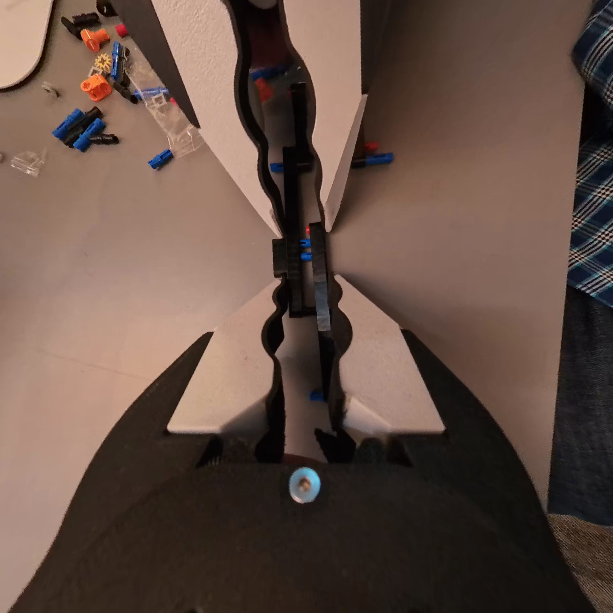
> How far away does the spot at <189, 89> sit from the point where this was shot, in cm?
Estimated at 10.0 centimetres.
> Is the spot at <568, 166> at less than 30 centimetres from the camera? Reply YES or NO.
YES
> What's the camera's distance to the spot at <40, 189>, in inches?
About 6.7 inches.
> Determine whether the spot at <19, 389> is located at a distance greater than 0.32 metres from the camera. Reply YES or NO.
NO
